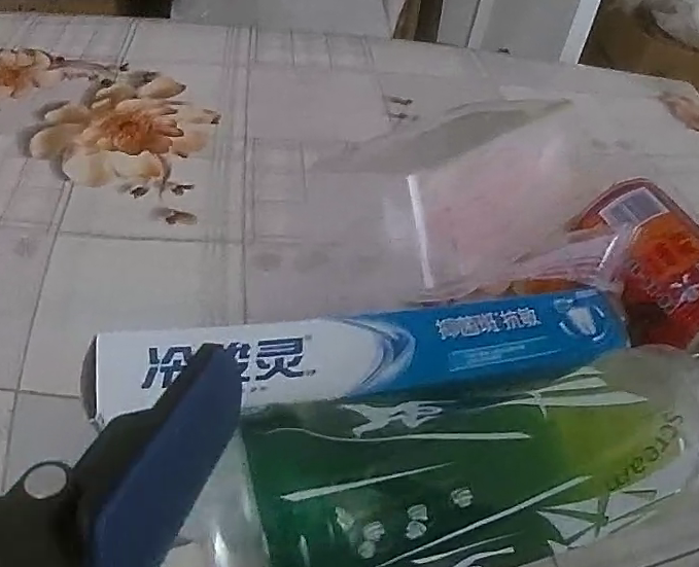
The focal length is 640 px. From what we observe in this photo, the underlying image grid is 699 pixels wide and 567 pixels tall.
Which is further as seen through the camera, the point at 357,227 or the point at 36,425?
the point at 357,227

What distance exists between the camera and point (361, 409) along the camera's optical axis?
191mm

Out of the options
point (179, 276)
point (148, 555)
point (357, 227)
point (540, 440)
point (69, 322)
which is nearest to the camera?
point (148, 555)

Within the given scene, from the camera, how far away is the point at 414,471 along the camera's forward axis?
167 mm

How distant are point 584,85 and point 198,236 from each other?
1.246 ft

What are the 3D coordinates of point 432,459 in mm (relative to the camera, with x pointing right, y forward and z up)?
(21, 171, -49)

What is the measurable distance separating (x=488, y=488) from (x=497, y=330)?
0.258ft

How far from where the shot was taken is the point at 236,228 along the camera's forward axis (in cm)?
32.6

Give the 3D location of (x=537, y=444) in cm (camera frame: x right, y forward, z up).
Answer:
(5.3, 17.8, -4.9)

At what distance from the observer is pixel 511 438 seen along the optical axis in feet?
0.586

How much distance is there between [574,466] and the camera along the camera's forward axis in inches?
6.92

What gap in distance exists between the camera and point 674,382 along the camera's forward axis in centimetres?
19.4

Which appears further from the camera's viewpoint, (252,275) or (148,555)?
(252,275)

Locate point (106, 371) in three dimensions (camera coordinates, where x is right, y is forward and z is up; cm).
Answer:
(-8.1, 19.7, -3.1)

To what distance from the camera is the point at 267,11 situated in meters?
1.175

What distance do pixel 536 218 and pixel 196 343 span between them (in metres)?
0.155

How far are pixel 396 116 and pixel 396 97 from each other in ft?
0.095

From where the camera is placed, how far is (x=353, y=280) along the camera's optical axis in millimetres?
311

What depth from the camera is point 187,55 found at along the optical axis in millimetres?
456

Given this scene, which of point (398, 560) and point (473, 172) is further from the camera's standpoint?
point (473, 172)

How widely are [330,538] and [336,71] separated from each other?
1.267 ft

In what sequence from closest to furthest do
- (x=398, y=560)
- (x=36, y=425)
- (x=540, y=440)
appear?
(x=398, y=560) → (x=540, y=440) → (x=36, y=425)

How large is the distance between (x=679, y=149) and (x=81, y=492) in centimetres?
50.4
